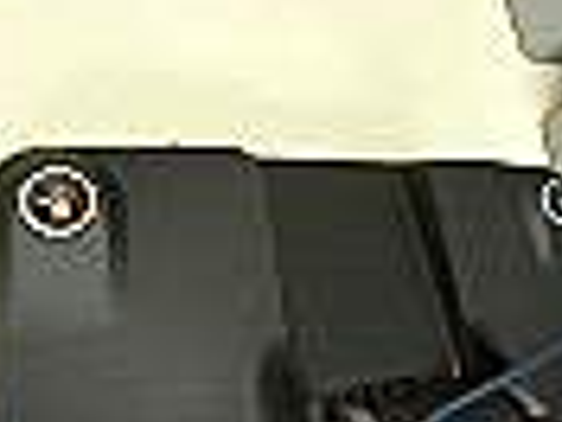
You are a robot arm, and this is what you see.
Input: am i right that the point at 290,3 is further from camera than the point at 558,399
Reply YES or NO.
Output: YES
Input: Between the point at 507,303 and the point at 124,207, which is further from where the shot was taken?
Output: the point at 507,303
Input: which one closer to camera, the point at 418,207 or the point at 558,105?
Output: the point at 418,207
Input: For the log: distance between the point at 507,303 and the point at 290,3 (centimetres)?
Output: 60.5 cm
Input: If you measured straight from the point at 558,399 to the point at 124,207 with a ruler, what would you get (centimetres)?
Output: 47.1 cm
Input: Not the pixel distance, the real one: how far is the point at 558,105 from the point at 418,207 (centimetres)?
Output: 66.0 cm
Input: Can you tell how far the point at 392,9 is from the camera (centimetres)?
Output: 99.6 cm
